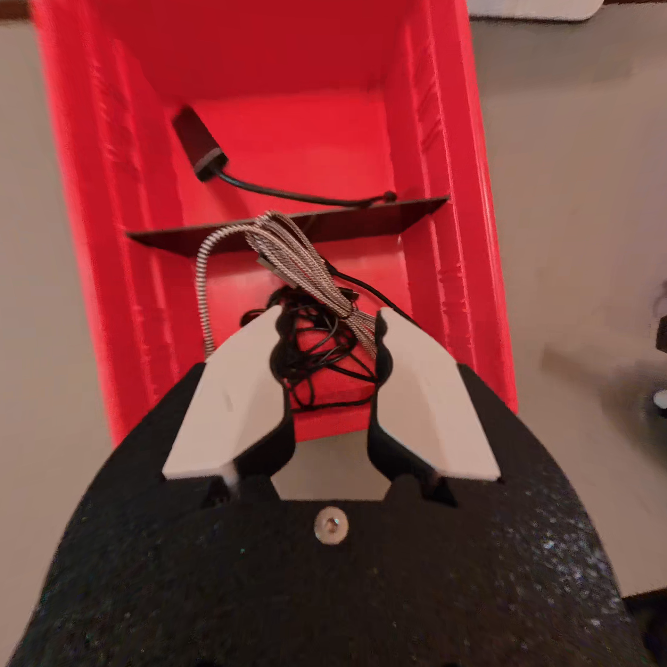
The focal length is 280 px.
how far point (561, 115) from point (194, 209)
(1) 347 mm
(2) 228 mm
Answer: (1) 347 mm
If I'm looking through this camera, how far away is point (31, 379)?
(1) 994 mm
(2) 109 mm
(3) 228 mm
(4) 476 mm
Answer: (3) 228 mm
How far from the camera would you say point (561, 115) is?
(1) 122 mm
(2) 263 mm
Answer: (2) 263 mm
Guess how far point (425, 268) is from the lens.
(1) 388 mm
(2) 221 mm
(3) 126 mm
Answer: (2) 221 mm
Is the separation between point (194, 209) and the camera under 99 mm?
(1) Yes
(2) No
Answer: (2) No
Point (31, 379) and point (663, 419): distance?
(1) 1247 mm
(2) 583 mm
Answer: (2) 583 mm
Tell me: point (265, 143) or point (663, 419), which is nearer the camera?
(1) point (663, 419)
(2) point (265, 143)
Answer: (2) point (265, 143)
